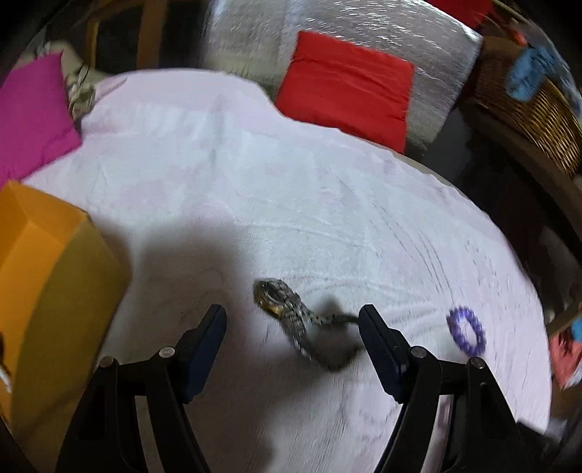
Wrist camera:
What's the distance to the spot at (450, 261) from the camera position (mm)?
Answer: 215 mm
What's the distance to the spot at (168, 298) from the camera position (mm)?
Answer: 125 mm
What's the distance to the spot at (427, 226) from the camera position (mm)?
Answer: 247 mm
